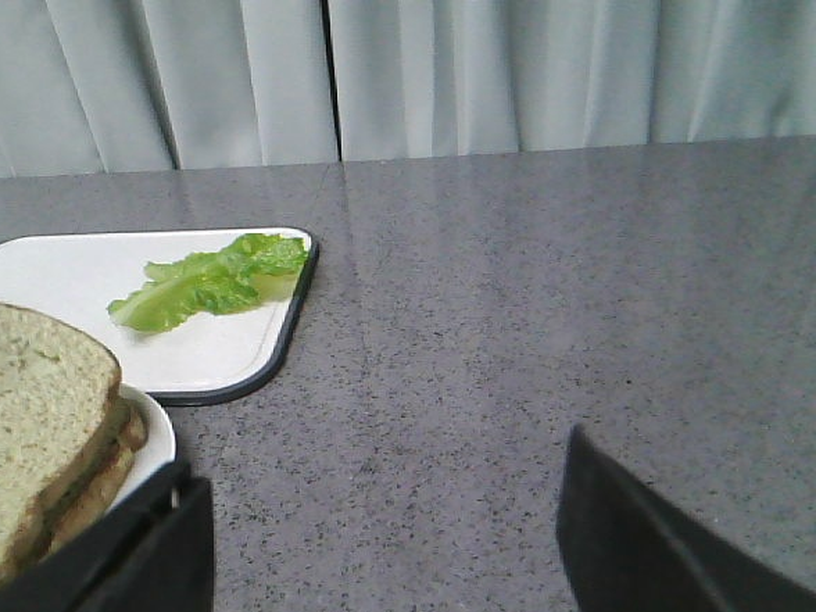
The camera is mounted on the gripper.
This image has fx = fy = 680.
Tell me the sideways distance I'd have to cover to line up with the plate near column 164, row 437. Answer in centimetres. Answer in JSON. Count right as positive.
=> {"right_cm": -11.5}
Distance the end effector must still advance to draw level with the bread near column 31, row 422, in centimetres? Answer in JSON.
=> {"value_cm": 20.1}
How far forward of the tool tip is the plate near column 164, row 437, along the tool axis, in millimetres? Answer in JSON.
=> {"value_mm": 228}
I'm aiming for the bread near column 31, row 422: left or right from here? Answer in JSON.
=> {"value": "left"}
